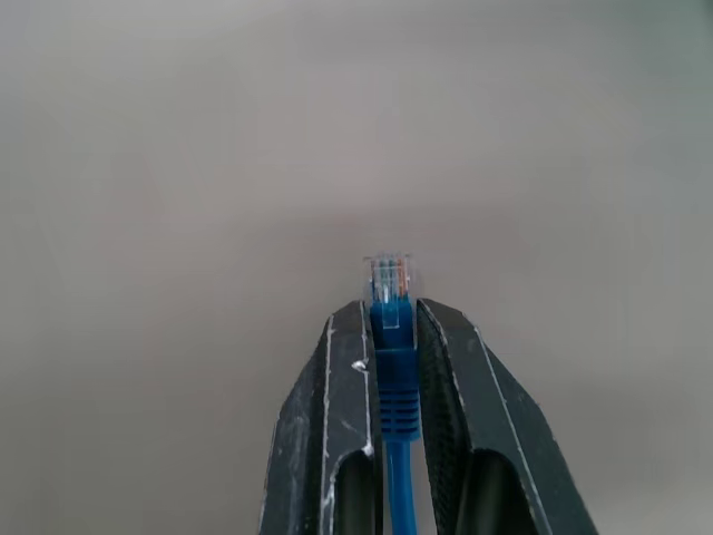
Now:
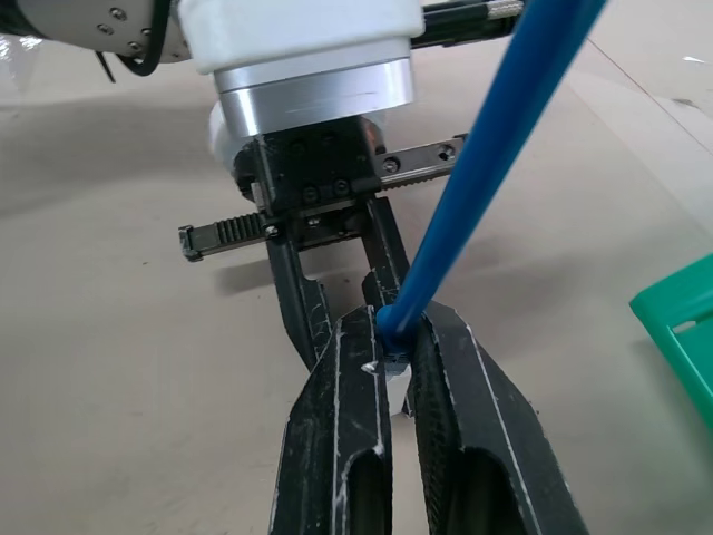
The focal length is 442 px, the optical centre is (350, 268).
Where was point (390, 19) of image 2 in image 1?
out of view
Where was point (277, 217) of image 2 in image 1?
moved
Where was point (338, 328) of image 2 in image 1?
on the gripper
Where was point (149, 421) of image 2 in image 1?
out of view
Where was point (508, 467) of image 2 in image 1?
on the gripper
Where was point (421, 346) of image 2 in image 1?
on the gripper
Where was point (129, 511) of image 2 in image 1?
out of view
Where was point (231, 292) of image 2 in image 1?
out of view
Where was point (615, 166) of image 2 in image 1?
out of view
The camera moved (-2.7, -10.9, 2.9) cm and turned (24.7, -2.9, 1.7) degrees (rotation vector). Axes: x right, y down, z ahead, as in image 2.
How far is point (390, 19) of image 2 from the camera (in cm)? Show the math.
Match in image 1: out of view, so can't triangulate
Depth by eye ≈ 9.4 cm
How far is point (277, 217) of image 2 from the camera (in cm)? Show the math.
Match in image 1: it moved, so can't triangulate
Depth by eye ≈ 14.3 cm
